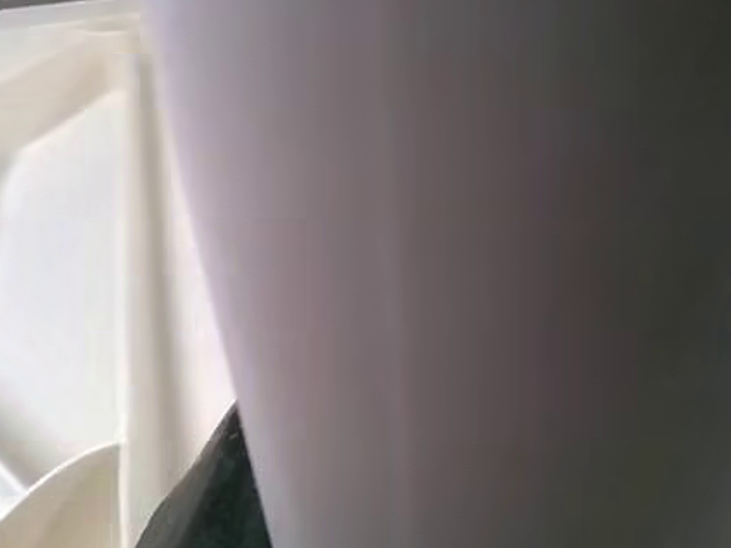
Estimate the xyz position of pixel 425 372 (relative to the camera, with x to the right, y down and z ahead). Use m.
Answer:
(0.005, 0.008, 0.054)

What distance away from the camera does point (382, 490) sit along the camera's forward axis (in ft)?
0.19

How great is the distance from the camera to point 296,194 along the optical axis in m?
0.05

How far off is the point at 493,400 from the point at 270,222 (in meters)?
0.02

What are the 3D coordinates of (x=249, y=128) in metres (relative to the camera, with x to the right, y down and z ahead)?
(-0.008, -0.010, 0.049)

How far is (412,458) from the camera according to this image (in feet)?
0.18

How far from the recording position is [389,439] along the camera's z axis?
5.6 centimetres

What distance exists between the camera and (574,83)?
0.05 metres

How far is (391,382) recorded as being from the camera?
55mm

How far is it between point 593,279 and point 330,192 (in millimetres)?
20

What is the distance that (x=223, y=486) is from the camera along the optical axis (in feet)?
0.22

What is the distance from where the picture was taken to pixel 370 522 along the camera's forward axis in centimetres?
6.0

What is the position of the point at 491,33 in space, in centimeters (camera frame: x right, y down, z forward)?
(0.9, -1.8, 5.2)

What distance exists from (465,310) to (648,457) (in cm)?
1.9

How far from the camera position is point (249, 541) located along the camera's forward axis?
0.06m

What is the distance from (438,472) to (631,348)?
0.02 m
